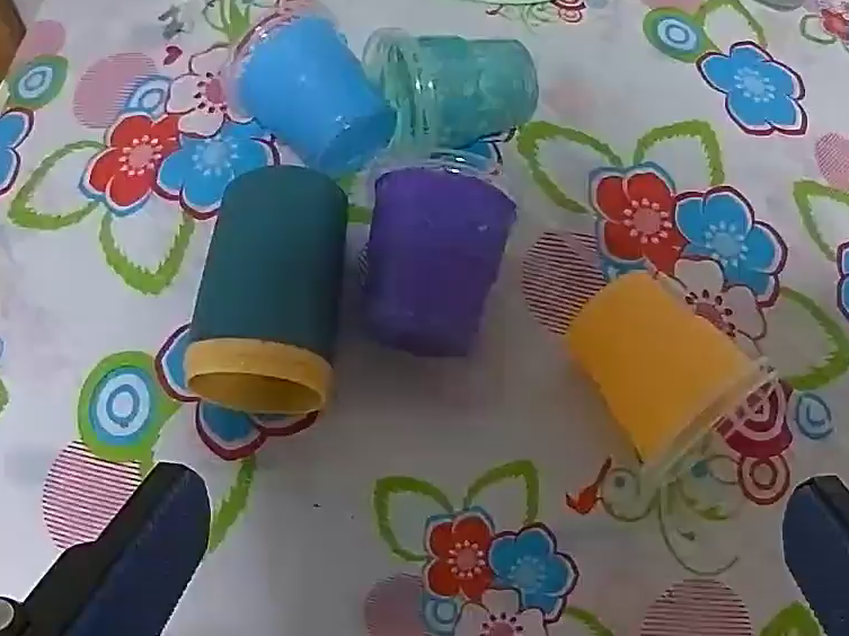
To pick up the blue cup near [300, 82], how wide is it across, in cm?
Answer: About 6.1 centimeters.
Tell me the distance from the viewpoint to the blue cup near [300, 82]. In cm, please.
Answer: About 33.7 centimeters.
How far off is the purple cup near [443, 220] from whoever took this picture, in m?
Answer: About 0.300 meters.
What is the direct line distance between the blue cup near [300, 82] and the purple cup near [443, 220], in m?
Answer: About 0.114 meters.
